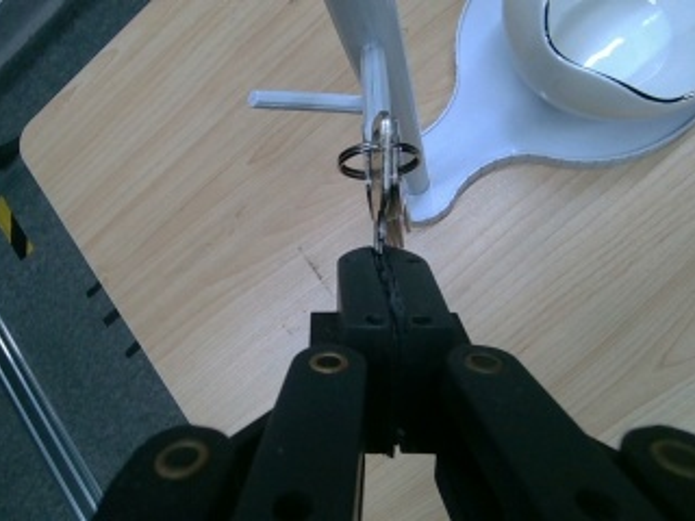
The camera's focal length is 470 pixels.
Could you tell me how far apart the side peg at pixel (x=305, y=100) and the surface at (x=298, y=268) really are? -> ~17.1 cm.
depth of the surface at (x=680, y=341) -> ~29.1 cm.
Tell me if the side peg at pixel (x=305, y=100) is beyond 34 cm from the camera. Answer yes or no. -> No.
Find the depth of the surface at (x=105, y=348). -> ~105.3 cm.
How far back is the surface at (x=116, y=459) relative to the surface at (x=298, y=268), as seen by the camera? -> ~67.4 cm.
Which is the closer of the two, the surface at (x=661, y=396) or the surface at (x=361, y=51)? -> The surface at (x=361, y=51).
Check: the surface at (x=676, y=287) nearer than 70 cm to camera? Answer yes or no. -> Yes.
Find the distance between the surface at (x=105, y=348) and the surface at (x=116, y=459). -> ~24.6 cm.
